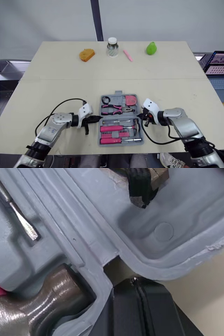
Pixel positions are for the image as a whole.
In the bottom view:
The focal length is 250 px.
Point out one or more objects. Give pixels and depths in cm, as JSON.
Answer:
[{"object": "hammer", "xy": [13, 326], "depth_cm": 9.7}]

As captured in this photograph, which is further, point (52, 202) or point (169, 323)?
point (52, 202)

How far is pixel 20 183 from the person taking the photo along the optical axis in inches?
4.29

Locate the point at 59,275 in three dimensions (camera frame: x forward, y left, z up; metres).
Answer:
(0.099, 0.021, -0.009)

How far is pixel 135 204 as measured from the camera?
0.098 metres

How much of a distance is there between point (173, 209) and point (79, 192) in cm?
4.0

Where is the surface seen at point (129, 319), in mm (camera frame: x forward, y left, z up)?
(70, -5, -19)

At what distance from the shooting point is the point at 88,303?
0.320 ft

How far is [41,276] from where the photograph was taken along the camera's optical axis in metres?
0.110

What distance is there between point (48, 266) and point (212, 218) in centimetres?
7.1

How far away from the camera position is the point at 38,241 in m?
0.109

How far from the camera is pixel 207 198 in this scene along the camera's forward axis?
0.347 ft

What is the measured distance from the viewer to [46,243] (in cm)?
10.8

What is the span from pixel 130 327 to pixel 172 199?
6.4 cm

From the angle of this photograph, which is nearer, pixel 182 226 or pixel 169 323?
pixel 169 323

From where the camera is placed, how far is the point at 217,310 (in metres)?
0.104

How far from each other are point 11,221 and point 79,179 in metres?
0.035
